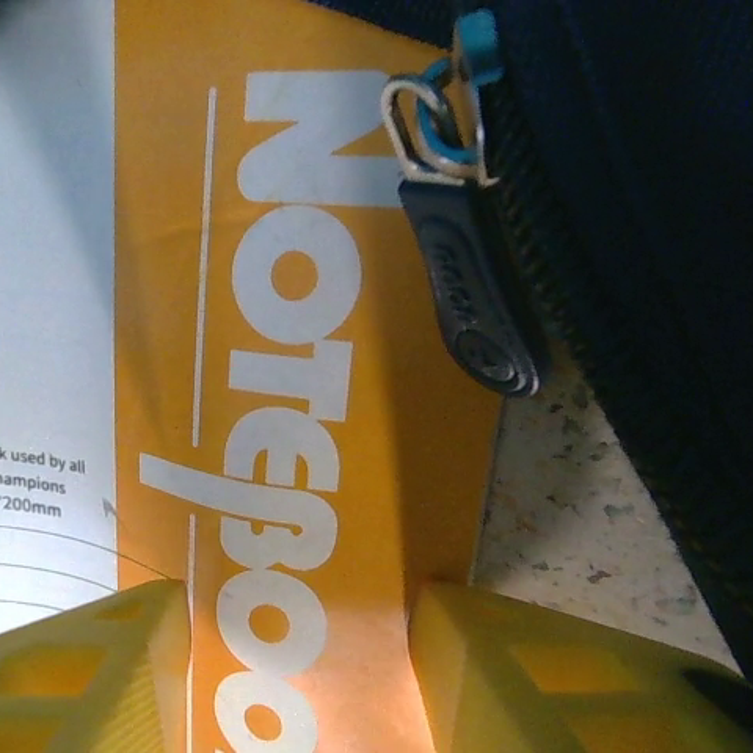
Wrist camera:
With x set to the orange notebook @ x=305, y=438's center column, would img[:, :x] contain the book @ x=76, y=391's center?

yes

Is the right half of the image free of the book @ x=76, y=391?

yes

